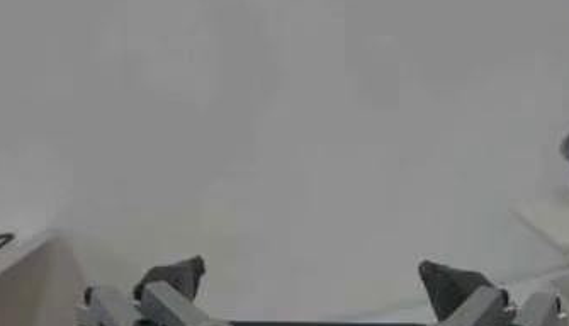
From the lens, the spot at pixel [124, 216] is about 0.697 metres away.
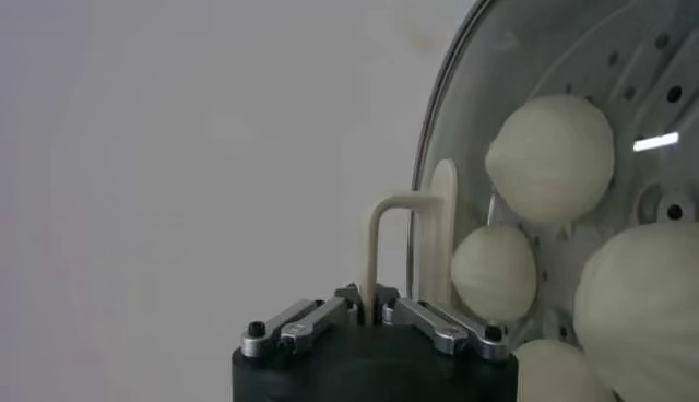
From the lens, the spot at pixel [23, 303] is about 0.492 metres away.
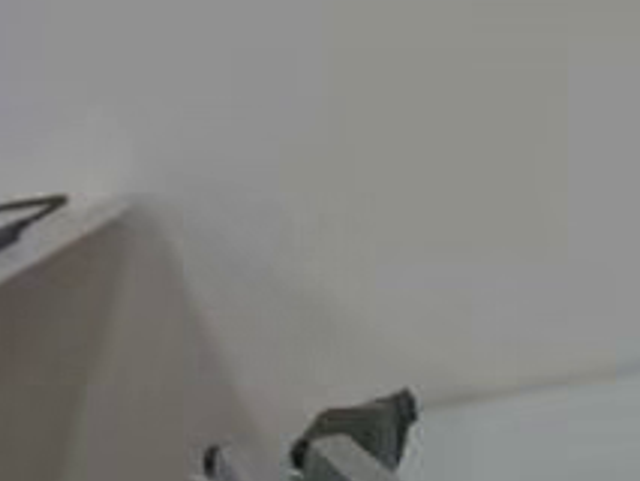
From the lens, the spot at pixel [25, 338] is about 0.831 metres away.
